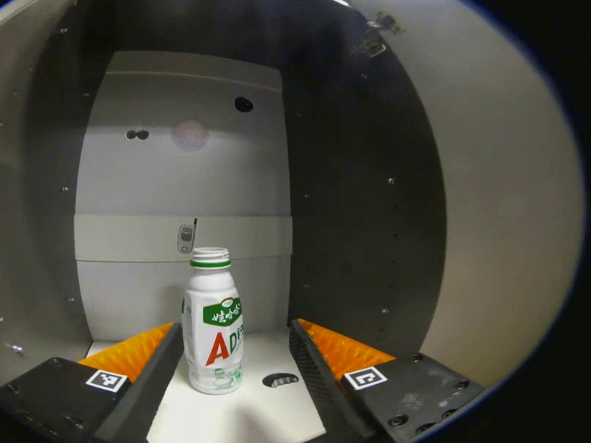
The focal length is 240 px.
- Guess how far the surface at <277, 176> is from the lens. I need it in cm.
= 41.7
- Guess how far the bottle seen at <213, 327> is from the lens. I need it in cm.
= 18.9
- Guess how far the surface at <285, 61> is from the lens. I need it in cm.
= 39.8
- Guess how far the surface at <139, 228> is from the lens. I need it in cm.
= 28.3
- Guess how far the surface at <246, 248> is from the lens. I need it in cm.
= 37.7
